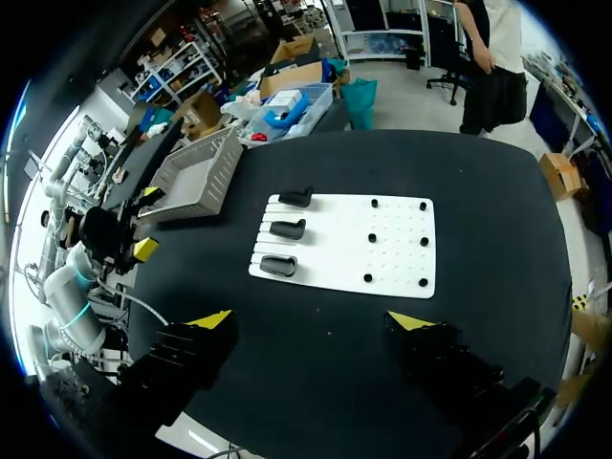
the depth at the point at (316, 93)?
About 0.634 meters from the camera.
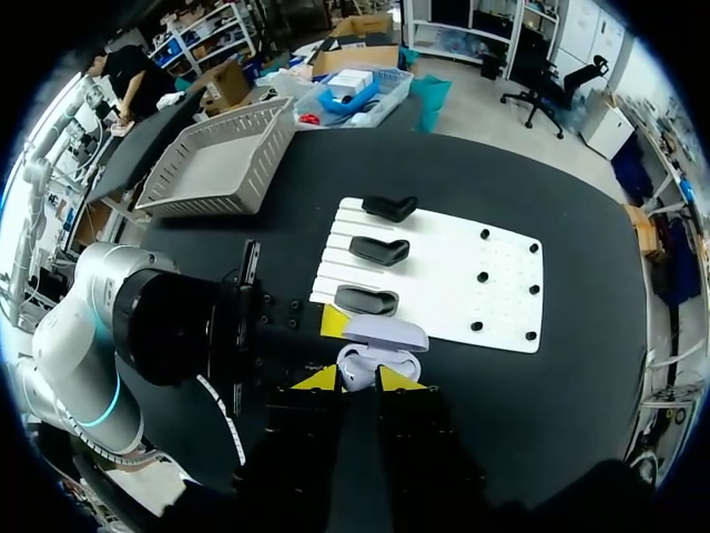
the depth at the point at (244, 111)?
About 0.352 meters from the camera.
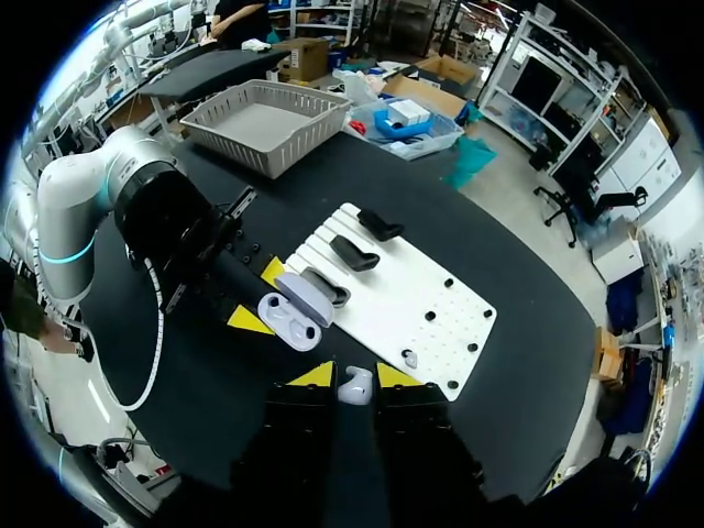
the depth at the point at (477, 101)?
About 2.140 meters from the camera.
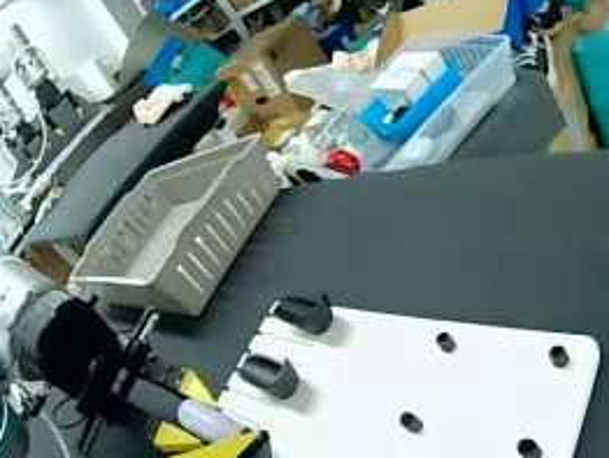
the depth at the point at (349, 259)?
About 0.461 meters from the camera.
